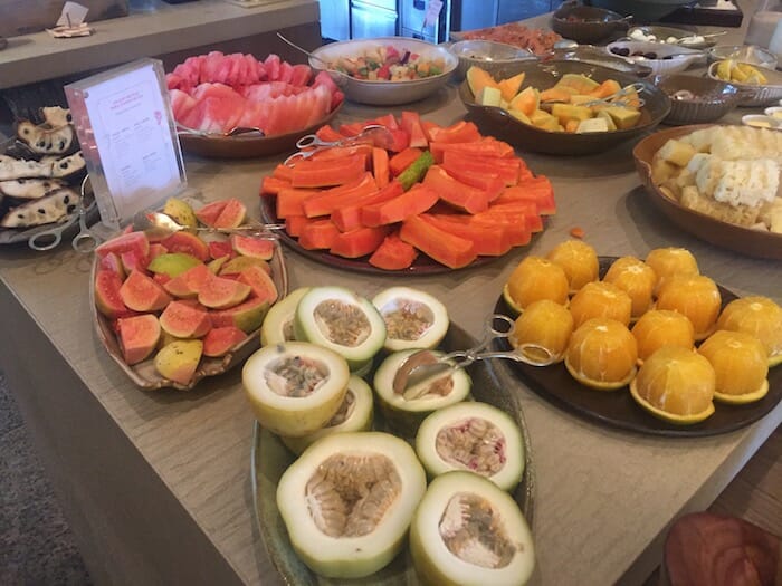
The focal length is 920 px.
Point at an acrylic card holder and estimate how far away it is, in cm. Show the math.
Position in the image: (127, 138)
Edges: (116, 67), (139, 210)
Size in the image = sqrt((139 - 116)^2 + (210 - 67)^2) = 145 px
Real size: about 19.6 cm
Depth = focal length * real size / size in the image = 920 * 19.6 / 145 = 124.4 cm
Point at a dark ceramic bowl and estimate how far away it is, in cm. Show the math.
Position in the image: (564, 140)
Edges: (470, 113), (669, 108)
Size in the image = sqrt((669 - 470)^2 + (113 - 108)^2) = 199 px
Real size: about 33.1 cm
Depth = focal length * real size / size in the image = 920 * 33.1 / 199 = 153.0 cm
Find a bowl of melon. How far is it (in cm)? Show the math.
Position in the image: (562, 105)
Edges: (461, 98), (669, 109)
Size in the image = sqrt((669 - 461)^2 + (109 - 98)^2) = 208 px
Real size: about 35.3 cm
Depth = focal length * real size / size in the image = 920 * 35.3 / 208 = 156.1 cm
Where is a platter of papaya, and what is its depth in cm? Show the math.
Position in the image: (408, 198)
Edges: (260, 200), (553, 195)
Size in the image = sqrt((553 - 260)^2 + (200 - 195)^2) = 293 px
Real size: about 41.3 cm
Depth = focal length * real size / size in the image = 920 * 41.3 / 293 = 129.7 cm
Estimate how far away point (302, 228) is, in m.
1.27
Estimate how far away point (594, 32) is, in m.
2.08
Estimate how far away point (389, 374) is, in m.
0.98
